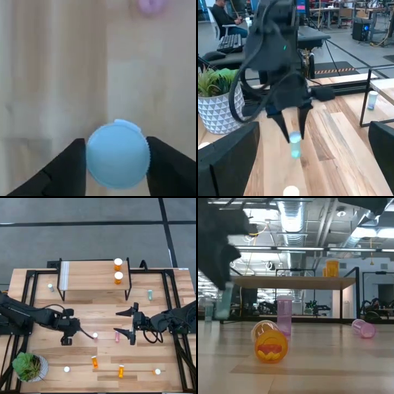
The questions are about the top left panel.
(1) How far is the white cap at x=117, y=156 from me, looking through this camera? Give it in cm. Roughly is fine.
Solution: Maybe 10 cm.
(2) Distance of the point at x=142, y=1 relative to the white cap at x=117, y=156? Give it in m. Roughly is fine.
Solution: Estimated: 0.13 m.
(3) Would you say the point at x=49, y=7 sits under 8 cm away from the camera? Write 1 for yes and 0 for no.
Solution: 0
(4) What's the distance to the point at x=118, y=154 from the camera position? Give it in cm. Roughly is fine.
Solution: The depth is 10 cm.
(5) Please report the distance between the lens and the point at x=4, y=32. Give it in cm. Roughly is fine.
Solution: 21 cm.
